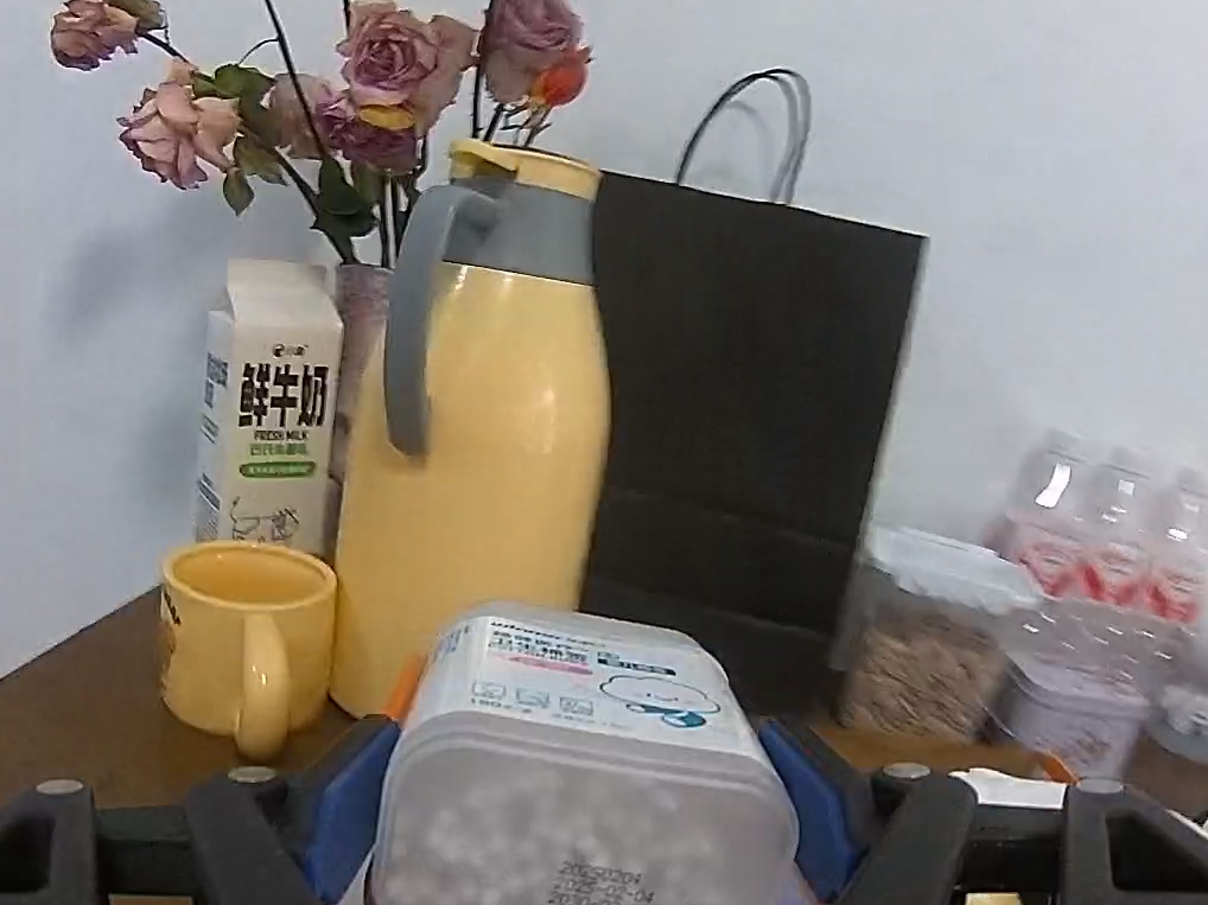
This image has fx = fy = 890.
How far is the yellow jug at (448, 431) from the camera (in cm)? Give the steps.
Physical span ≈ 13.1 cm
Edges: (355, 419), (604, 453)
Span in the image = √((604 − 355)² + (453 − 419)²) = 251 px
Distance from the camera = focal length × physical span ÷ span in the image = 890 × 13.1 ÷ 251 = 46.5 cm
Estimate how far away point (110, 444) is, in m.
0.737
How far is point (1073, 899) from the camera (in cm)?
6.7
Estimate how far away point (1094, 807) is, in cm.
8.7
